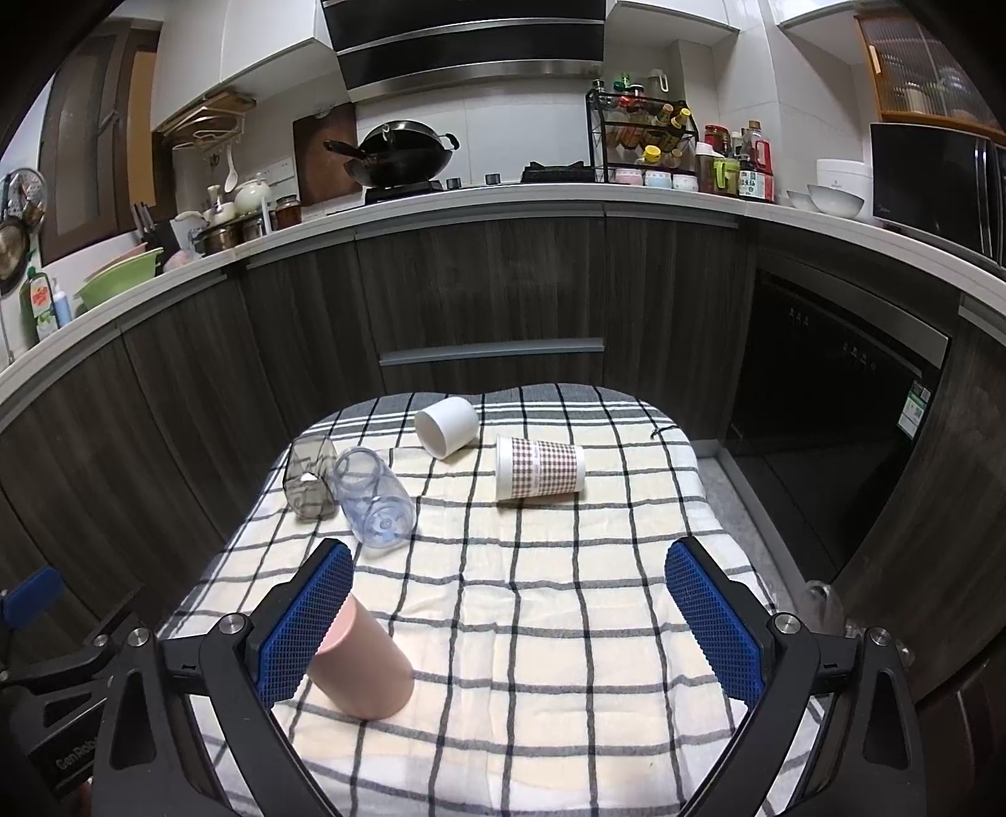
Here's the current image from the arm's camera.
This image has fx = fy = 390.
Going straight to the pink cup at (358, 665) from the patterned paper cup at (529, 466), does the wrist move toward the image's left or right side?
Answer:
left
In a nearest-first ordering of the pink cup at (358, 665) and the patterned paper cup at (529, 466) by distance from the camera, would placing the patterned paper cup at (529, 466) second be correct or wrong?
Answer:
correct
